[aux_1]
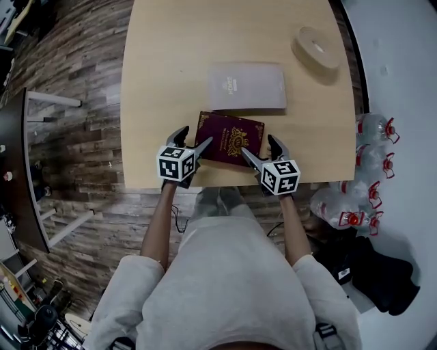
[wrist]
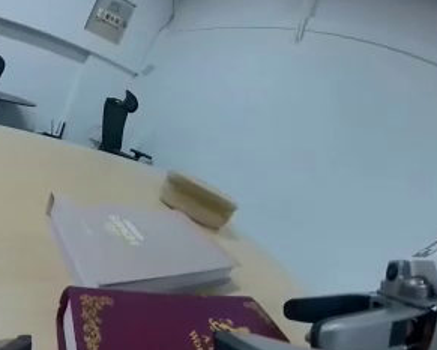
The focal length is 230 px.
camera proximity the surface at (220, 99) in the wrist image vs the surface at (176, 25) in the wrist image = surface at (220, 99) in the wrist image
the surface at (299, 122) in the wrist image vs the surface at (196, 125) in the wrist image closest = surface at (299, 122) in the wrist image
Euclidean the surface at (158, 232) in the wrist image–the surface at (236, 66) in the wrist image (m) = 2.0
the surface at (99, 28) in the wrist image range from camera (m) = 2.2
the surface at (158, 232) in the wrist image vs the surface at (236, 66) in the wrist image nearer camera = surface at (158, 232) in the wrist image
